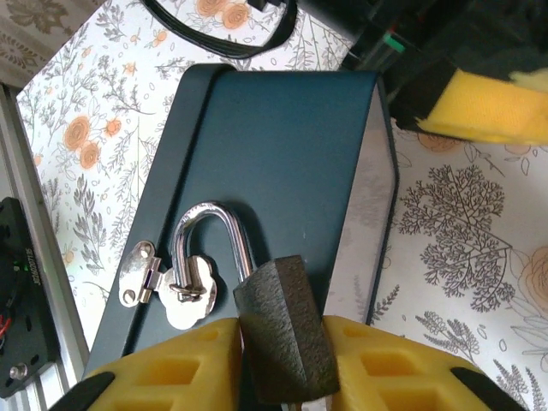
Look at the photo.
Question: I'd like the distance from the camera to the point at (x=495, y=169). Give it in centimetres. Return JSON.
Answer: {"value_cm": 19.3}

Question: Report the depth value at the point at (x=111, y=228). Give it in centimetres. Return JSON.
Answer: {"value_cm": 30.6}

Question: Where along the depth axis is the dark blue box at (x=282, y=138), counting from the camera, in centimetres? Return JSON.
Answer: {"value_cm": 10.9}

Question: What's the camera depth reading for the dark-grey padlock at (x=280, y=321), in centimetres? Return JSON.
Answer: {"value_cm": 7.2}

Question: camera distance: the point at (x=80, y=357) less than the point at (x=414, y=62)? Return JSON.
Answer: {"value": false}

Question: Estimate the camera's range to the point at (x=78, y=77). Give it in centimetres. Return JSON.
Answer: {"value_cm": 38.8}

